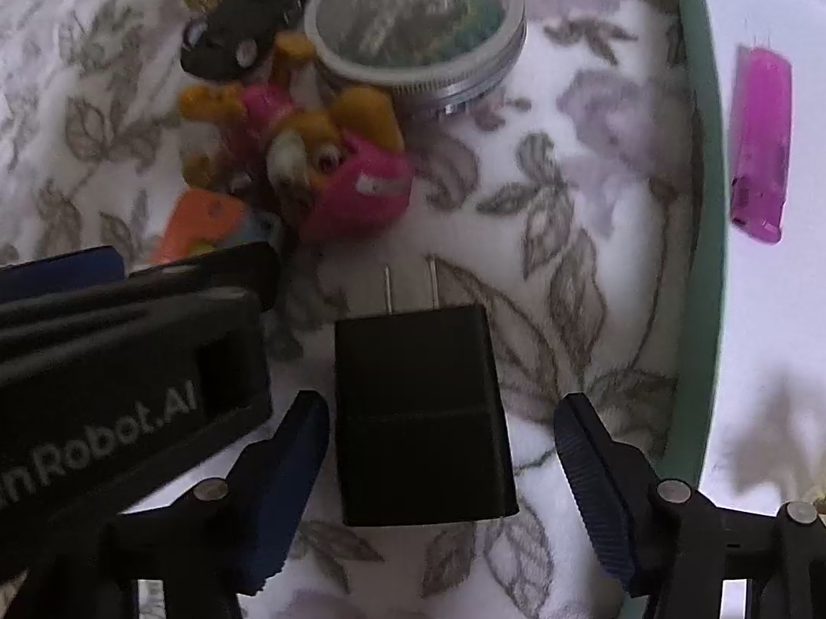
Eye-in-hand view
### Laying a cloth over one half of the frame, right or left, which half leaves the purple lighter uncovered?
left

### To carry the black plug adapter over to the purple lighter, should the arm head toward the right side of the frame?
yes

